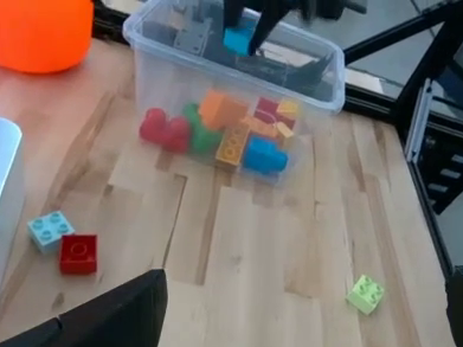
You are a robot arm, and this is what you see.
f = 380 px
1. A cursor meant for the orange brick at (232, 146) was placed on the lime brick at (366, 294) by mistake. Which direction, as seen in this photo, corrects it: right or left?
A: right
B: left
B
2. Which would survive longer if the image were gradually cropped from the right: the lime brick at (366, 294) or the orange brick at (232, 146)?
A: the orange brick
B: the lime brick
A
